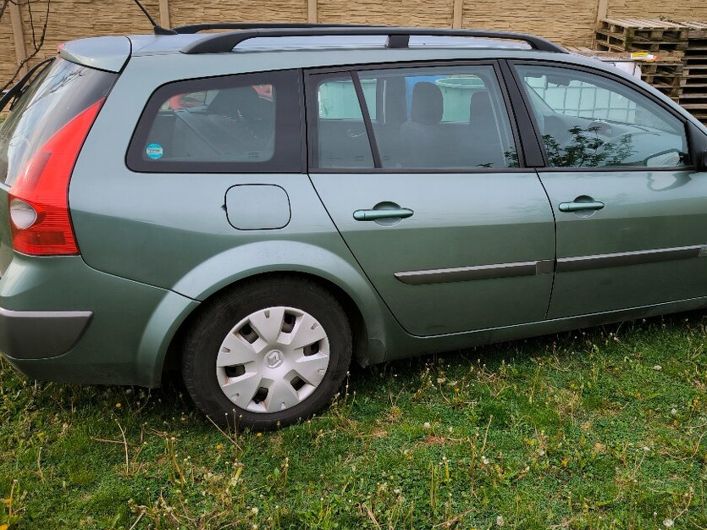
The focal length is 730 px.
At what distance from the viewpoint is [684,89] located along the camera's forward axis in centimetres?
1071

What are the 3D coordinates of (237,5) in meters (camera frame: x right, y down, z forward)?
(-1.75, -3.95, 11.40)

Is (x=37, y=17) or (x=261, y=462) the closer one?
(x=261, y=462)

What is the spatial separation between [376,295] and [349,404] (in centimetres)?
57

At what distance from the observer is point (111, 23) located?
11379 millimetres

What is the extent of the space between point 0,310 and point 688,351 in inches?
134

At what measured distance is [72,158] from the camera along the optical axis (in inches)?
114

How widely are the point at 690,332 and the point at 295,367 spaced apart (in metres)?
2.46

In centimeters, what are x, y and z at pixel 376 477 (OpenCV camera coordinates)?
(9, 86, 297)

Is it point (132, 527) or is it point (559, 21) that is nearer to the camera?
point (132, 527)

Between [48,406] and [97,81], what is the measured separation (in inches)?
58.8

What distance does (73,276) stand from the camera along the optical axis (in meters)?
2.88

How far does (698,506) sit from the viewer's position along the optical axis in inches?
108

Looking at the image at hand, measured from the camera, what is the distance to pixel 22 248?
290 centimetres

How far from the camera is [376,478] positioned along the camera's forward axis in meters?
2.96

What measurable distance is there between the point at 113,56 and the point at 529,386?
2.44m

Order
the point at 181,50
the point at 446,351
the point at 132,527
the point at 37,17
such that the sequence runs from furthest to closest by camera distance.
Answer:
the point at 37,17 → the point at 446,351 → the point at 181,50 → the point at 132,527

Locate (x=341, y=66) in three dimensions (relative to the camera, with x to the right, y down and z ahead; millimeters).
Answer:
(-50, -888, 3306)

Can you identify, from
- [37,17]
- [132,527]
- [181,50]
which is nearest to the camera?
[132,527]

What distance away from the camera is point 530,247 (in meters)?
3.51

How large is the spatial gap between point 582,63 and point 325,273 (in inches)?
70.2

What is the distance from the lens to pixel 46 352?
2968 millimetres

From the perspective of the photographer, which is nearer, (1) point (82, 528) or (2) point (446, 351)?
(1) point (82, 528)
